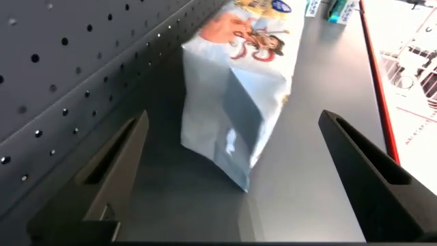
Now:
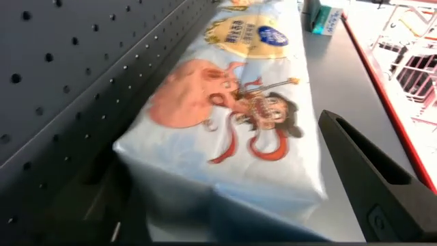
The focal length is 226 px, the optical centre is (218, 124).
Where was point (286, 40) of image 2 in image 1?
[290, 10]
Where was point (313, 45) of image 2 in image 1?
[327, 31]
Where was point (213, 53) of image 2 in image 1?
[238, 11]
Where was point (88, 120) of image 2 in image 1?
[141, 59]
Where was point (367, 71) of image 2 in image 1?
[369, 58]
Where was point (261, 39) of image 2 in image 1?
[272, 7]
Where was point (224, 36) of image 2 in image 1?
[248, 3]
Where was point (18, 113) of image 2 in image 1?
[107, 40]
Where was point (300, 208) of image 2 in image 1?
[274, 88]
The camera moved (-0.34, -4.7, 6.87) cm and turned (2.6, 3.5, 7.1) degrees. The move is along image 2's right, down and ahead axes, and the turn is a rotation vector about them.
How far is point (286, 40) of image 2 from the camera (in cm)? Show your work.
Match in image 1: (290, 10)
Lens distortion: small
With the camera's turn undone = (290, 10) rotated by (-2.6, -3.5, -7.1) degrees = (260, 17)
Disparity in x = 260 - 286 = -26 px
Pixels from centre = 260 - 218 = 42 px
Depth = (focal length * move right - pixels from centre * move ahead) / disparity = (226 * (-0.34) - 42 * 6.87) / (-26) = (-76.84 - 288.54) / (-26) = -365.38 / (-26) = 14.1 cm
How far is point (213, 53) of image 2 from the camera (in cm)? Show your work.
Match in image 1: (238, 11)
Lens distortion: small
With the camera's turn undone = (238, 11) rotated by (-2.6, -3.5, -7.1) degrees = (211, 23)
Disparity in y = 23 - 53 = -30 px
Pixels from centre = 23 - 124 = -101 px
Depth = (focal length * move down - pixels from centre * move ahead) / disparity = (226 * (-4.7) - (-101) * 6.87) / (-30) = (-1062.2 - (-693.87)) / (-30) = -368.33 / (-30) = 12.3 cm
